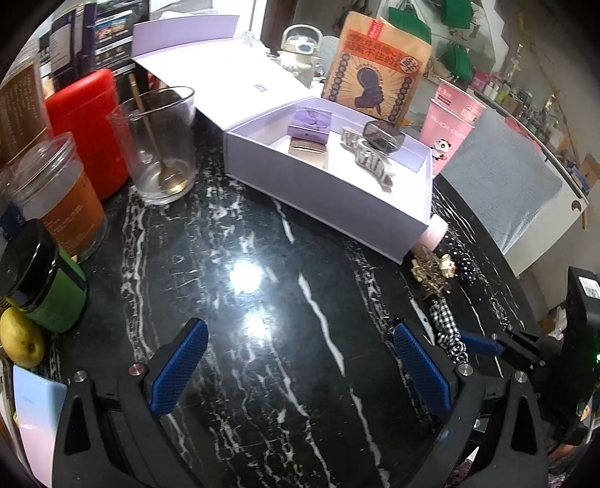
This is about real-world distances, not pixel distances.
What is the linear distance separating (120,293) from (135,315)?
0.03 metres

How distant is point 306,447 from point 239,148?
271 mm

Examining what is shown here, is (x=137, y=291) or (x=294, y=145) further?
(x=294, y=145)

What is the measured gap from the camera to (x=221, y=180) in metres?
0.25

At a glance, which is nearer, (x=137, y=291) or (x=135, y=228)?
(x=137, y=291)

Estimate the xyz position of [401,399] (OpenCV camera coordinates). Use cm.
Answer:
(8.2, 11.7, 14.5)

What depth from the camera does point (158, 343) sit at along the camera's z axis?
13.9 centimetres

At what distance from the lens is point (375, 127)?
25.9 centimetres

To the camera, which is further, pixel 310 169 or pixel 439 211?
pixel 439 211

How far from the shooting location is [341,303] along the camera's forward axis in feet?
0.61

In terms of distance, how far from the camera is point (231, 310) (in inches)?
6.58

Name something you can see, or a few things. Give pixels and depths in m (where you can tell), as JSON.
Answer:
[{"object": "brown paper bag", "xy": [375, 68], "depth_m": 0.274}, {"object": "lemon", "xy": [21, 342]}, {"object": "spoon", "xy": [171, 179], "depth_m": 0.194}, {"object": "lavender box", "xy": [326, 195], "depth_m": 0.211}, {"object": "red canister", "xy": [90, 124]}]

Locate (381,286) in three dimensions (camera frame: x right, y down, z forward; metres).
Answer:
(0.076, 0.030, 0.204)

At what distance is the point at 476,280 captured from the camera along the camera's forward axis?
0.766ft

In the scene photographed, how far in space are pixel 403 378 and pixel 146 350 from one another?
0.20 metres

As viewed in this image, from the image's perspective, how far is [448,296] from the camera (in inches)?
8.32

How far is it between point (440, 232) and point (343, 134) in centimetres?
22.1

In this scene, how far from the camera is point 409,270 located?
22.1 centimetres
